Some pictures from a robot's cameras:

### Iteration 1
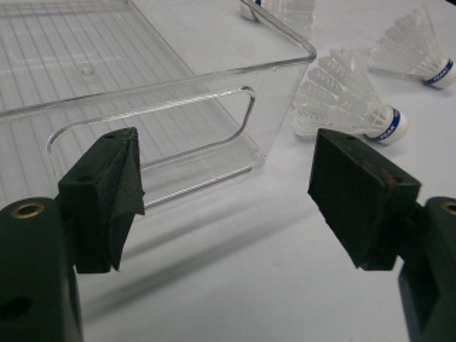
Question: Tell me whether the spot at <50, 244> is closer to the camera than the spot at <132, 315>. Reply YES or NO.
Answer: YES

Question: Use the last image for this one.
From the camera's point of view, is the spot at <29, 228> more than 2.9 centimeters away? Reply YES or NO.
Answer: YES

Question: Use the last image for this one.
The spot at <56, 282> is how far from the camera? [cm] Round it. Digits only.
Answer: 5


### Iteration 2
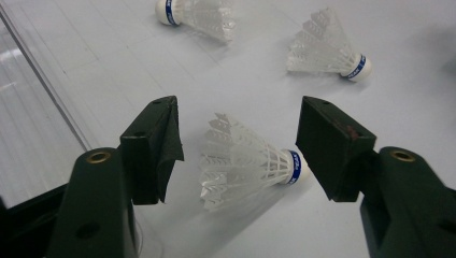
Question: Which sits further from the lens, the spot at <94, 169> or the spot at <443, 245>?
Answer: spot at <94, 169>

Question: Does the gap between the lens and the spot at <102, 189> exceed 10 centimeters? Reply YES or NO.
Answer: NO

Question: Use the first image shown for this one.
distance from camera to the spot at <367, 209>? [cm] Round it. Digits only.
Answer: 9

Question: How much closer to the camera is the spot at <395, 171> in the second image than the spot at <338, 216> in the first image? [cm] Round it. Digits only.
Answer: 3

